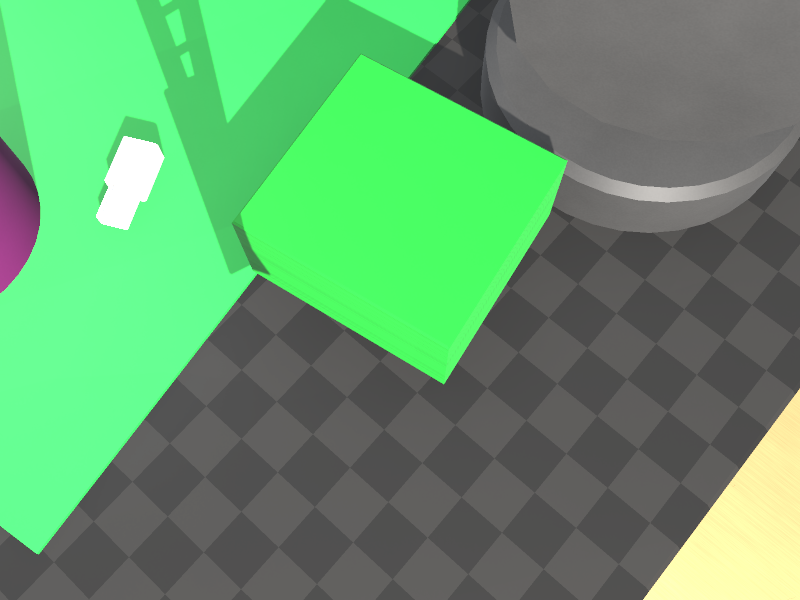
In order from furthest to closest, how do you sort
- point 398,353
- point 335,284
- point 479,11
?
point 479,11, point 398,353, point 335,284

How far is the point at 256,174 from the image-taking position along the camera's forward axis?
364mm

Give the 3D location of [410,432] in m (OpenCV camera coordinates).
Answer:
(0.004, 0.050, 0.327)

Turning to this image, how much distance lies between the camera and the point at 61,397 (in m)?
0.33

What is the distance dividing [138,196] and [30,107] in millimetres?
72

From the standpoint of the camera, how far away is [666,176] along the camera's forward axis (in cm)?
32.4

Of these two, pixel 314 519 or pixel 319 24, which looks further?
pixel 319 24

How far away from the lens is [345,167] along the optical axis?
31.2 cm

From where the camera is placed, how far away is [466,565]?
12.18 inches

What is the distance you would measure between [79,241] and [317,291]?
10.9 centimetres

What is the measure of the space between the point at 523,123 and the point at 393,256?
80 millimetres

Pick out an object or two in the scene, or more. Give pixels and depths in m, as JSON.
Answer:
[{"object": "plug", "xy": [129, 181], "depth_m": 0.349}]

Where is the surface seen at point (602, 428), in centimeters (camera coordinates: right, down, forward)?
(7.6, 4.9, 32.6)

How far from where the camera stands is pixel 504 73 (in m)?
0.34

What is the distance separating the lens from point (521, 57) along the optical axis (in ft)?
1.13

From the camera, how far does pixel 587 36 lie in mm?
270

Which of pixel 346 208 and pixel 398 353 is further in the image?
pixel 398 353

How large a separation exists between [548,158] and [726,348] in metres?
0.10
